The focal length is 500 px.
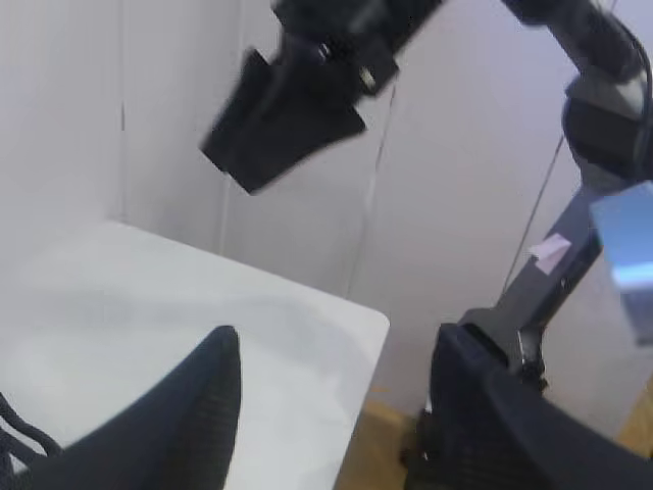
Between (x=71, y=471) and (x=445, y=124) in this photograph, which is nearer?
(x=71, y=471)

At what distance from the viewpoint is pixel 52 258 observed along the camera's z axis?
76.2cm

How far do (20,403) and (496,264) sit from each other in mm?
959

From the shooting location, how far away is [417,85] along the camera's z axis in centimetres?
103.8

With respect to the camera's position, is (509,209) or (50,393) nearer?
(50,393)

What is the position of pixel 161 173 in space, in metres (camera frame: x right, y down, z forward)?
(-0.319, -0.107, 0.973)

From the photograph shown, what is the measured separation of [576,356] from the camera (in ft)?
3.980

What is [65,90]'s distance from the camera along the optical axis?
0.689 meters

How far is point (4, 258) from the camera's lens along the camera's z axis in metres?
0.693

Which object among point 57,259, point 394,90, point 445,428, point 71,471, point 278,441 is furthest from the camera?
point 394,90

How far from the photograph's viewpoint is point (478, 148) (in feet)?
3.485

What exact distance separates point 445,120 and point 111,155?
0.651 m

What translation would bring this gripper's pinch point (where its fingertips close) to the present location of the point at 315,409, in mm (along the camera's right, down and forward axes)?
(-15, 187, 488)

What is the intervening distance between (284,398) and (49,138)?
470 millimetres

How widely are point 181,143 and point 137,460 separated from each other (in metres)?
0.992

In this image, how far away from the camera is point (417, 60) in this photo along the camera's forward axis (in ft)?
3.340

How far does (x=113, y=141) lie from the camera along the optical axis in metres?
0.814

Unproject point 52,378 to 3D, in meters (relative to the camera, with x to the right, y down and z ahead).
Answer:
(-0.316, 0.172, 0.584)

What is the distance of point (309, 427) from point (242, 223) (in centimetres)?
76.6

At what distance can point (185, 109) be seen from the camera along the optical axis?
97.3cm

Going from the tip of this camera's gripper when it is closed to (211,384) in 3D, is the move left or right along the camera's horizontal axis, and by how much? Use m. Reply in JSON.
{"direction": "left", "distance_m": 0.024}

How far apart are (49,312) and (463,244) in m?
0.847

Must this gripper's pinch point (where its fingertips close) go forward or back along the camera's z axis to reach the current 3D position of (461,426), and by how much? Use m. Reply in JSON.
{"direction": "back", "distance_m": 0.023}

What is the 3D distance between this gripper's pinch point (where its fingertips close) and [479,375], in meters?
0.038

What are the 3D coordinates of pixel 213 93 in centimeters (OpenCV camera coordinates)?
(-23.5, -28.1, 104.8)

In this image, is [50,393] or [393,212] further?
[393,212]

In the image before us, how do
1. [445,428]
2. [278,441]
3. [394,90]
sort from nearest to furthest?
1. [445,428]
2. [278,441]
3. [394,90]
